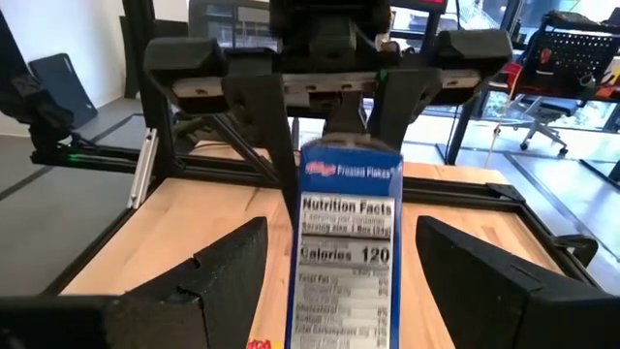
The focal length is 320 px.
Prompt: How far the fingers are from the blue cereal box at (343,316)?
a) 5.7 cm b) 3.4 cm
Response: b)

